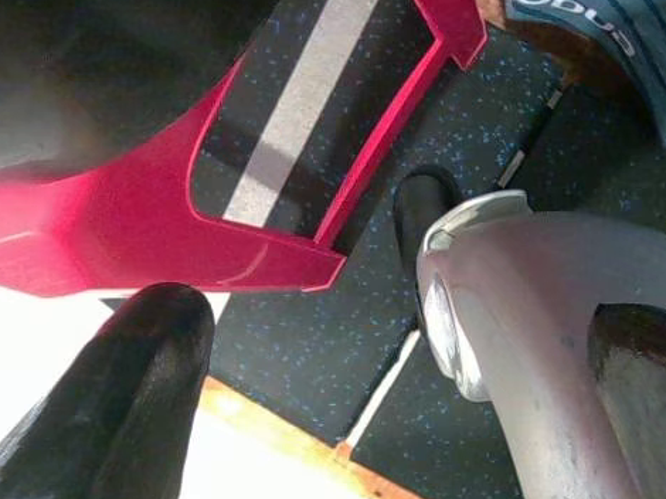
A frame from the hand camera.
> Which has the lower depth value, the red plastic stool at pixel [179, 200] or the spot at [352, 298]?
The red plastic stool at pixel [179, 200].
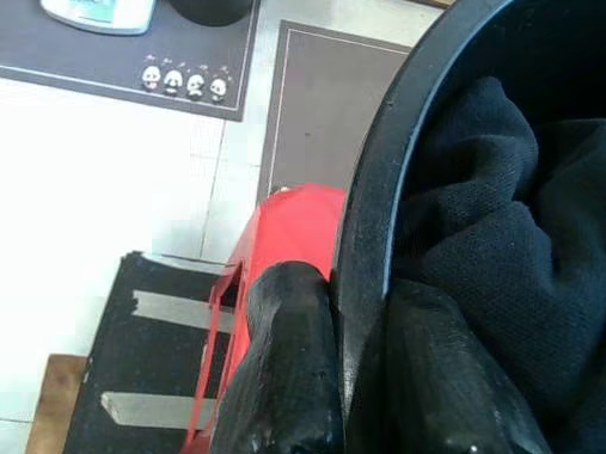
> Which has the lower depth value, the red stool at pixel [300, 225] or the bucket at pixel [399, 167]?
The bucket.
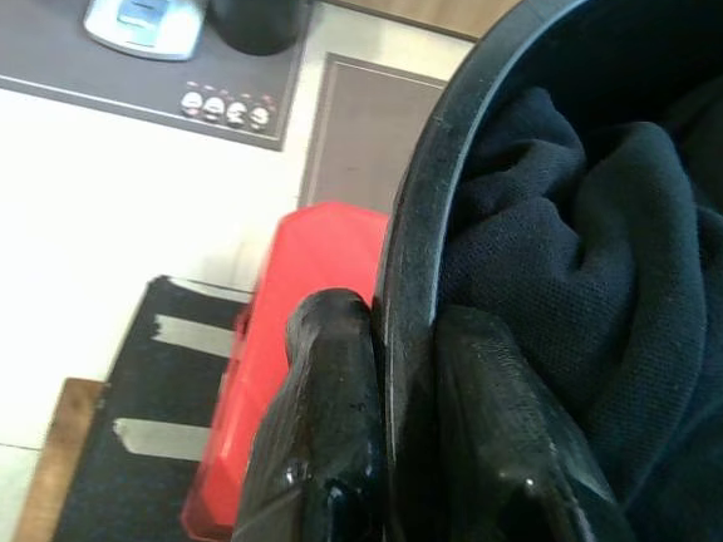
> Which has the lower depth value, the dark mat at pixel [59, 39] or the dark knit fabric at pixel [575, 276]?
The dark knit fabric.
